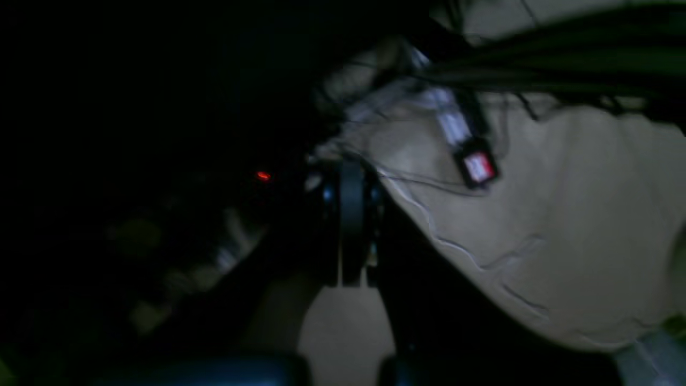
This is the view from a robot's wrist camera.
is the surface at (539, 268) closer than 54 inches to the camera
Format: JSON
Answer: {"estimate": true}
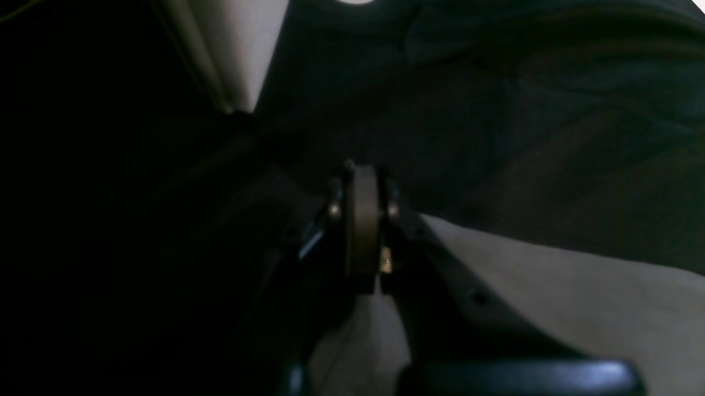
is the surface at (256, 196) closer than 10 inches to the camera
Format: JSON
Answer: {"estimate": true}
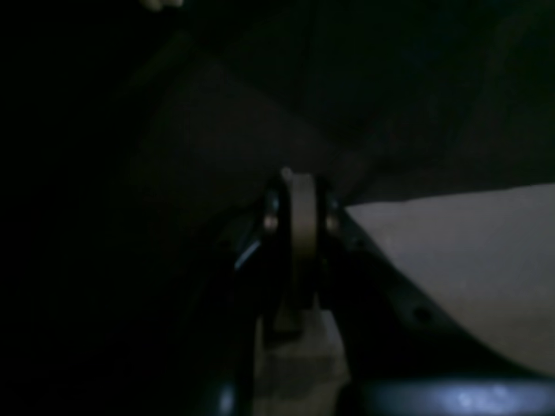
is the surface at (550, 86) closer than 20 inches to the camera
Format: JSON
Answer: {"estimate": true}
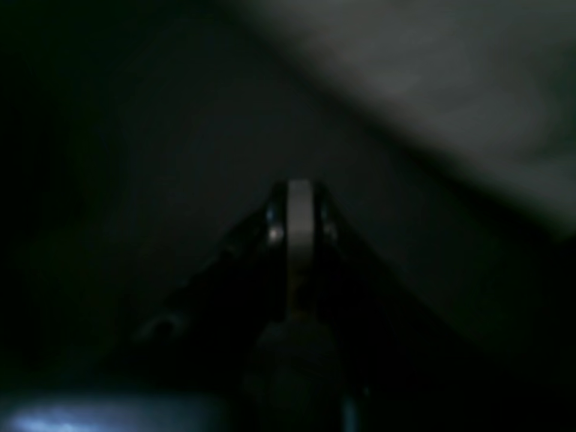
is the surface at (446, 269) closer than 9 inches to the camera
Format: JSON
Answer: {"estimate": true}
